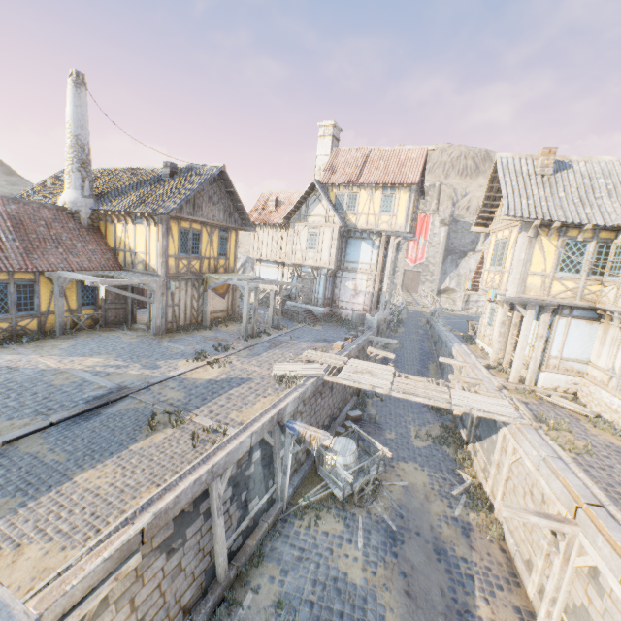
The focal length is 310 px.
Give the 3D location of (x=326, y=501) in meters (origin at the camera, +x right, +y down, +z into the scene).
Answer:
(0.54, 6.43, 10.48)

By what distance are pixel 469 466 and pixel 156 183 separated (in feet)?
65.3

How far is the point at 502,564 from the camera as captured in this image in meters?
8.88

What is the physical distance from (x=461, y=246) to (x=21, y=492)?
6030 cm

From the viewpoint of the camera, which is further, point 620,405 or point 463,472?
point 463,472

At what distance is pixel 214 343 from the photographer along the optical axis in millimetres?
15383

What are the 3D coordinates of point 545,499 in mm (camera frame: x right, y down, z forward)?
(6092, 4886, 8039)

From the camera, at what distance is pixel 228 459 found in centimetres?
727

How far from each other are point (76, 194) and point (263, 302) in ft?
49.9

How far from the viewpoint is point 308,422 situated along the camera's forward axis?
12023 mm

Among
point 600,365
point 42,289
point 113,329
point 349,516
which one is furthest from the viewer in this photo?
point 113,329

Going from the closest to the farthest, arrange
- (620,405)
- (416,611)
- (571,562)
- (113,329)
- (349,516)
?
(571,562), (416,611), (349,516), (620,405), (113,329)

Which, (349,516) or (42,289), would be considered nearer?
(349,516)

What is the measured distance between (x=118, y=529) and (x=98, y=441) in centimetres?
284

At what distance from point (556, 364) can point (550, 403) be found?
5.74 ft

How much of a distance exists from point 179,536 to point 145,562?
792mm

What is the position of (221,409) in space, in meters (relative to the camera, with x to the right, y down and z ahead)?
(-2.63, 2.95, 9.20)

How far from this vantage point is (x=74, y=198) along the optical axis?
50.4 feet

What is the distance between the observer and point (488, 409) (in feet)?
34.8

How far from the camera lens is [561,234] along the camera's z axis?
1188 cm

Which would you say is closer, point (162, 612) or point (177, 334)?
point (162, 612)

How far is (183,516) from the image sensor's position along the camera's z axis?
6355mm

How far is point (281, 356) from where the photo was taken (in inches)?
570
